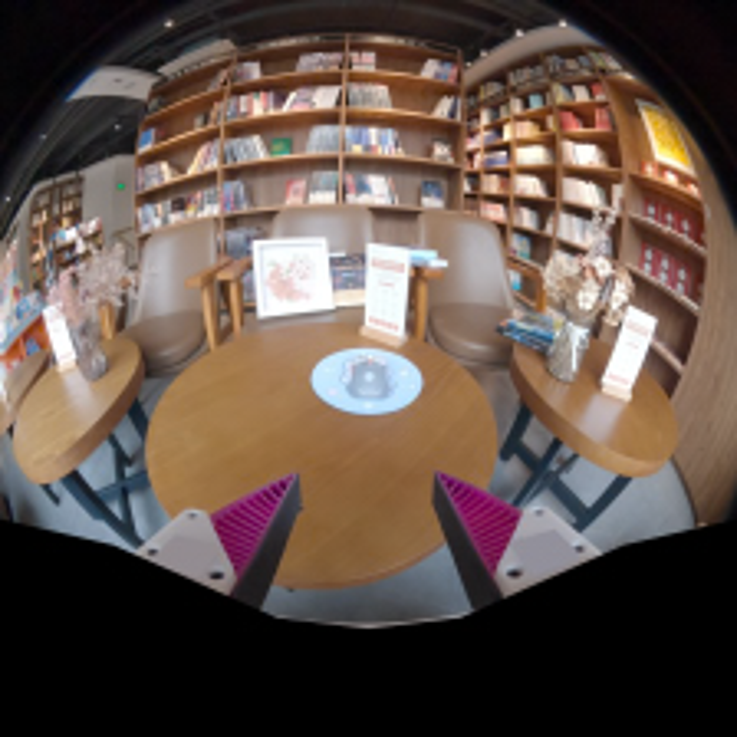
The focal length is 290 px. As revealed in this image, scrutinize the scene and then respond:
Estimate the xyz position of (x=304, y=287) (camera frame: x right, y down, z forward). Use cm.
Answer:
(-23.5, -29.0, 100.9)

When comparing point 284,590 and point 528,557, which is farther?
point 284,590

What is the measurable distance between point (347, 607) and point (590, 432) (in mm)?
687

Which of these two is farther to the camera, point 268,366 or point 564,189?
point 564,189

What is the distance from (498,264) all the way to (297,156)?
4.799 ft

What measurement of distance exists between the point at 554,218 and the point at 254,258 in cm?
239.5

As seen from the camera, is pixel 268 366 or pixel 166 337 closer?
pixel 268 366

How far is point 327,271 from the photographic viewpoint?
3.399ft

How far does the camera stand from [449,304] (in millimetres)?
1193

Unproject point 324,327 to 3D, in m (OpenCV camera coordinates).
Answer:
(-0.111, -0.100, 0.709)

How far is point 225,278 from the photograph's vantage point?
821mm

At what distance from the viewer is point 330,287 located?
104.5 cm

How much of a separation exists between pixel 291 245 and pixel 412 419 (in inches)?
32.35

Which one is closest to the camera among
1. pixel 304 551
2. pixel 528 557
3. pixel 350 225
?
pixel 528 557

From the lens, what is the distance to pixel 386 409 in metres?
0.454

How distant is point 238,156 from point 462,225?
5.277ft

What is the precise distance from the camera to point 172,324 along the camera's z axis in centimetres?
95.2

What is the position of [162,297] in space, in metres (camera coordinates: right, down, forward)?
(-0.947, -0.320, 1.044)

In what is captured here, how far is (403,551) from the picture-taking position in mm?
260

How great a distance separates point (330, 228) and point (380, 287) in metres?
0.677

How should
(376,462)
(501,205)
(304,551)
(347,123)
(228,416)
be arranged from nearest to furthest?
(304,551), (376,462), (228,416), (347,123), (501,205)

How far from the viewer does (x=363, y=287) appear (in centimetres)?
109.6

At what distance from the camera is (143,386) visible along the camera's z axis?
126.1 cm
